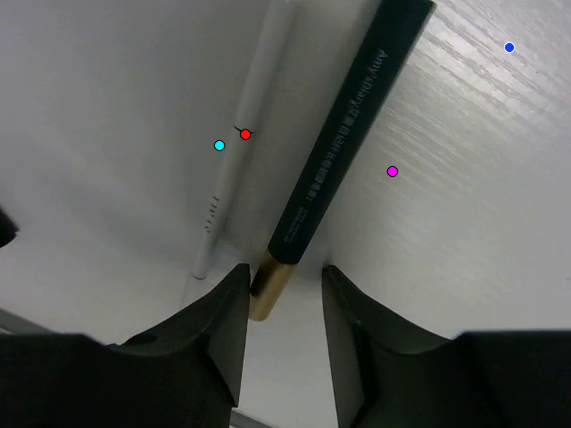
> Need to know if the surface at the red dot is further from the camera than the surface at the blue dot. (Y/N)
Y
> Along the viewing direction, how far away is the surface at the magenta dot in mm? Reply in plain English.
From the viewpoint of this photo, the surface at the magenta dot is 118 millimetres away.
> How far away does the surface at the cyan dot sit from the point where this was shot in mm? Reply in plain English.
Seen from the camera, the surface at the cyan dot lies at a depth of 121 millimetres.
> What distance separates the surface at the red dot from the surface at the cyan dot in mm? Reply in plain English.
Going straight from the surface at the red dot to the surface at the cyan dot covers 11 millimetres.
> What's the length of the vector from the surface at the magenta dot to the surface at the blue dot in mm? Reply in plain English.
distance from the surface at the magenta dot to the surface at the blue dot is roughly 46 millimetres
